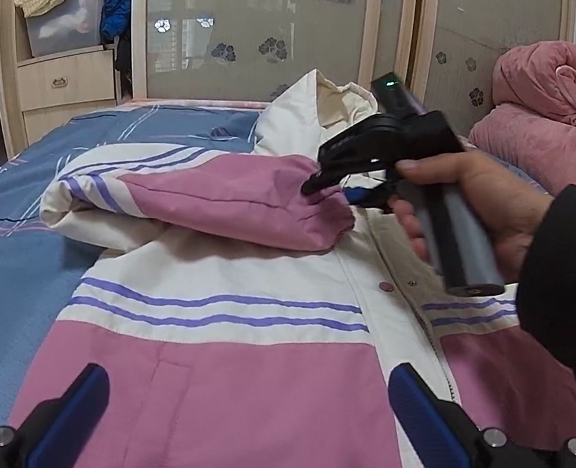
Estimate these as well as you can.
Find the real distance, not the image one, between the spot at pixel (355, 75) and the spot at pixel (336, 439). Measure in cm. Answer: 117.1 centimetres
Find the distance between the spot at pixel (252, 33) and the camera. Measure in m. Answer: 0.987 metres
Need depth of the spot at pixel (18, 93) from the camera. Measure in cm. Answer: 95.7 centimetres
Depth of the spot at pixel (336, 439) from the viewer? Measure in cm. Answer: 17.0 centimetres
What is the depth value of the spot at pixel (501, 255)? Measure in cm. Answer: 18.9 centimetres
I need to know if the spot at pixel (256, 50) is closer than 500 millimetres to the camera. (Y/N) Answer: N
